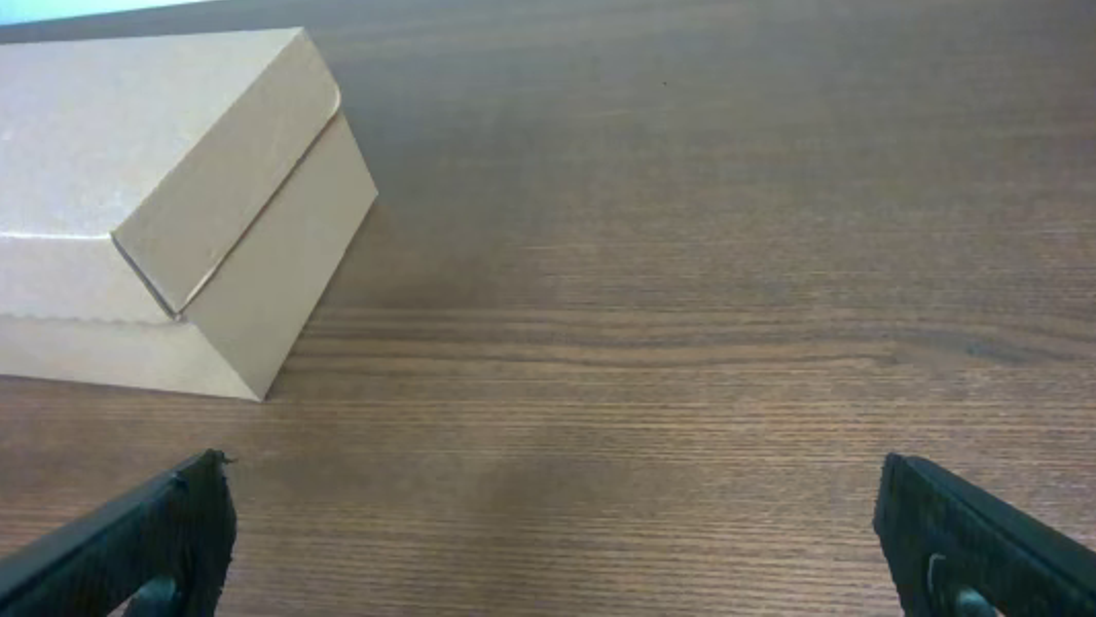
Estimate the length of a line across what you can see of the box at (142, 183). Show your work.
Actual span ≈ 16.0 cm
Opposite edges: (142, 38), (142, 387)
Span in pixels = 387 - 38 = 349 px
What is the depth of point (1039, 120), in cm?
33.4
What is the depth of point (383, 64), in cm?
48.0
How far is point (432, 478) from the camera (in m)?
0.244
